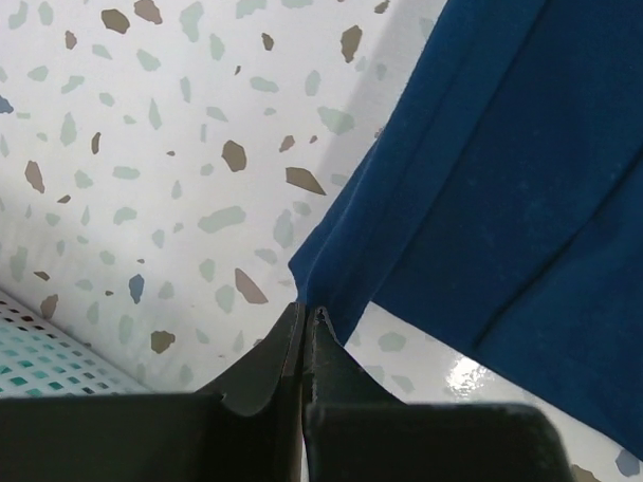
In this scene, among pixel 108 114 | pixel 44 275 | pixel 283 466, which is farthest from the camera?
pixel 44 275

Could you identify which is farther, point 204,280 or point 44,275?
point 44,275

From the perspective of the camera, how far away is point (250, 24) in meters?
0.235

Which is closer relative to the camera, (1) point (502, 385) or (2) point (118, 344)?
(1) point (502, 385)

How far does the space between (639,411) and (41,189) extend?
0.382 meters

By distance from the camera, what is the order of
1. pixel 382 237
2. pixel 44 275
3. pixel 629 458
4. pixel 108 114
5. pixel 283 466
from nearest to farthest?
pixel 283 466, pixel 382 237, pixel 629 458, pixel 108 114, pixel 44 275

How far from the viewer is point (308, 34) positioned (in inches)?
9.00

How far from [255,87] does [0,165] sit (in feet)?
0.627

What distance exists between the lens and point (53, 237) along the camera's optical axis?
282 mm

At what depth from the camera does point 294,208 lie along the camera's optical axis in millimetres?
242

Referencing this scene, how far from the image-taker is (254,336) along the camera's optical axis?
0.844 ft

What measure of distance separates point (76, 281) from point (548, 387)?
0.988 ft

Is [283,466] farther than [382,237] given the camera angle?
No

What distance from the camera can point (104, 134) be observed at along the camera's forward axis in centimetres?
26.4

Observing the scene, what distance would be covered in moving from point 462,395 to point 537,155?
0.137 meters

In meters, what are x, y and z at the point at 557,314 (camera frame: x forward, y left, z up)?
(0.208, -0.122, -0.038)

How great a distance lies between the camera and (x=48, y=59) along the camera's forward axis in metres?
0.267

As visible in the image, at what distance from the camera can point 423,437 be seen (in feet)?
0.102

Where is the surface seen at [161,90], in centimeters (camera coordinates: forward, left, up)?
(25.2, 9.7, 9.2)

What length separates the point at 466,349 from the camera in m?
0.227

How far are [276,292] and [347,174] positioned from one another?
0.269ft

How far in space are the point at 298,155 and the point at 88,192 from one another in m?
0.145

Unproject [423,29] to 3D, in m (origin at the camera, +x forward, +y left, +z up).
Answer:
(0.215, -0.054, 0.111)
